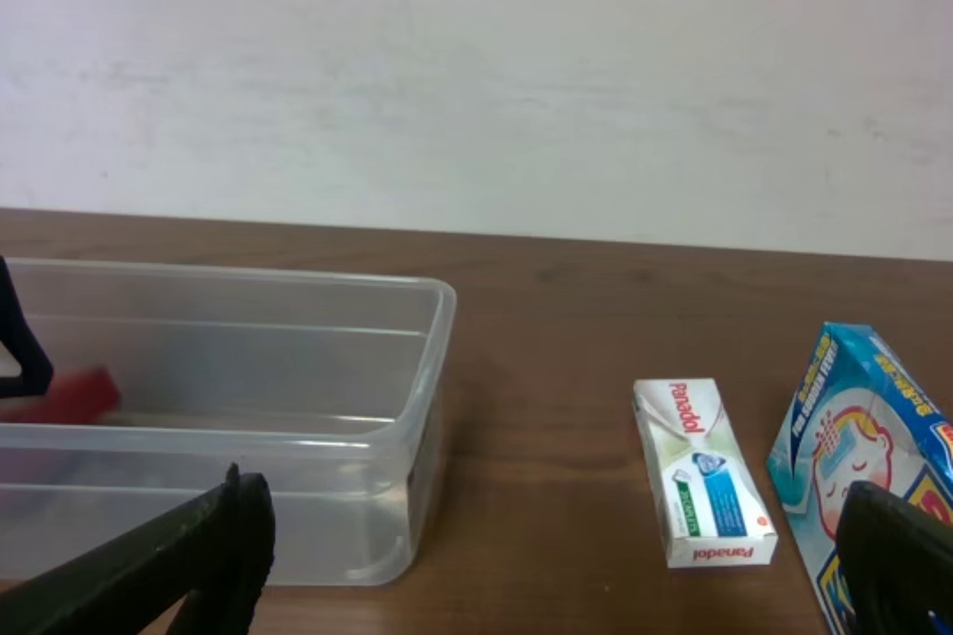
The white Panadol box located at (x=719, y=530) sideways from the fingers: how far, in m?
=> Close to 0.077m to the right.
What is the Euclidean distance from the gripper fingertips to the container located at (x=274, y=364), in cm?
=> roughly 29.3cm
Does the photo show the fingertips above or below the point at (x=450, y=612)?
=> In the photo, the fingertips are above the point at (x=450, y=612).
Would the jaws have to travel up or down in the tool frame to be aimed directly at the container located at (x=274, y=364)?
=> It's down.
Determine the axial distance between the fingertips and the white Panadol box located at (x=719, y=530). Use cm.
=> Roughly 13.3cm ahead of the tips.
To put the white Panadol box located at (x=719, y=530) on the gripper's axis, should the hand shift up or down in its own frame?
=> Move the gripper down.
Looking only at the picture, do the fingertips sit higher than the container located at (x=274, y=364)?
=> No.
